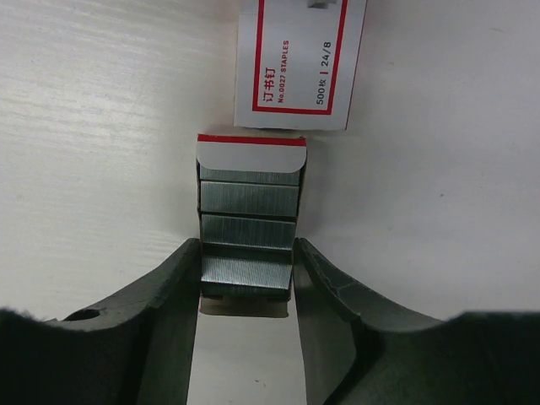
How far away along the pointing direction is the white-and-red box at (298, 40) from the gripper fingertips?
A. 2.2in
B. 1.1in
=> B
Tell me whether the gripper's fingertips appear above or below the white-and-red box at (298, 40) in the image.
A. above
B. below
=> B
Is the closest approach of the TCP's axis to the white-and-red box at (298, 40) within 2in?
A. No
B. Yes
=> A
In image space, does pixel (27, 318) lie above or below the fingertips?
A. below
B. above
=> A
